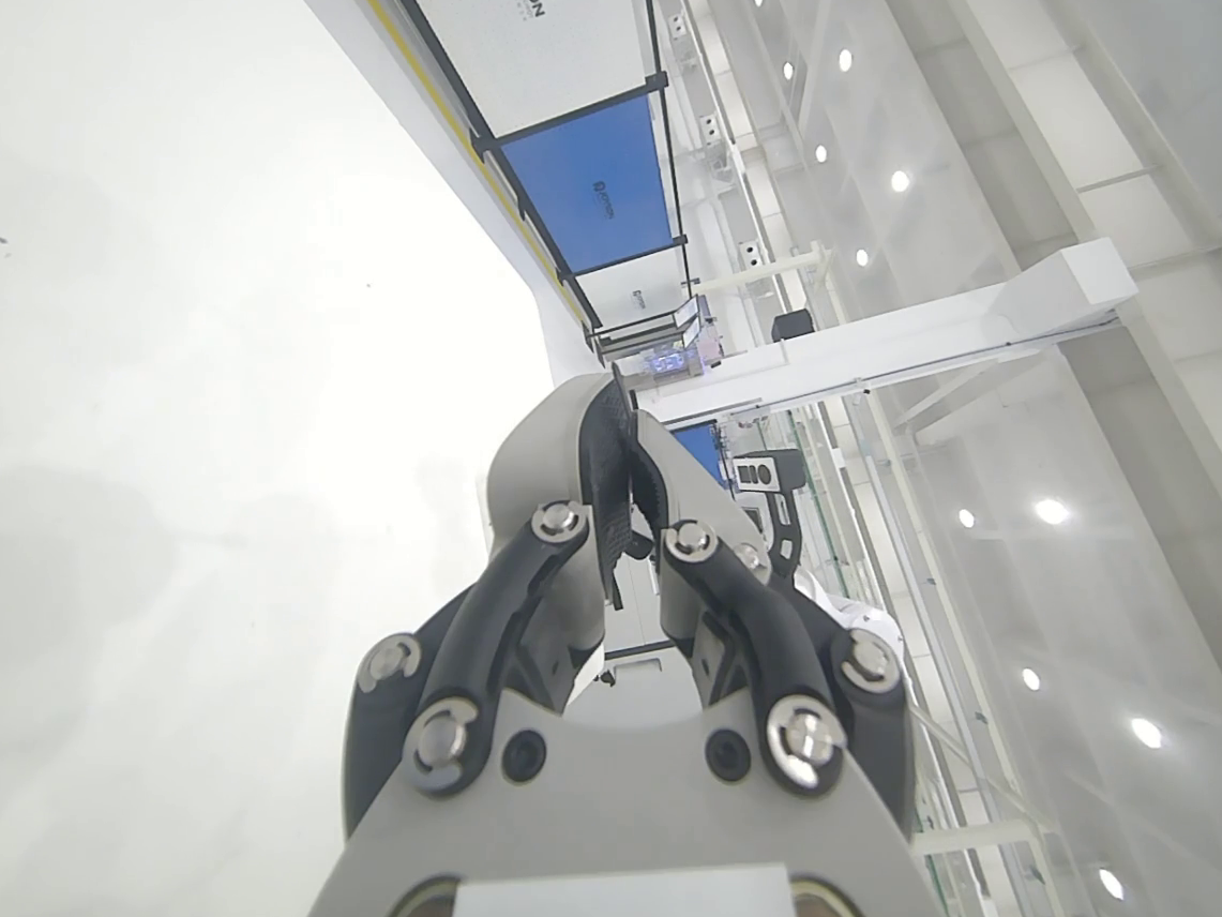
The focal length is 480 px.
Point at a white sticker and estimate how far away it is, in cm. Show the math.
Pixel: (707, 904)
Edge pixels: (455, 905), (791, 905)
Size in the image = 791 - 455 = 336 px
Physical size ≈ 3.3 cm
Depth = focal length · physical size / size in the image = 480 · 3.3 / 336 = 4.7 cm
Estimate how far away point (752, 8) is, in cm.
525.6
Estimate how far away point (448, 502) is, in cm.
38.7
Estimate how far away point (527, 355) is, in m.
0.681
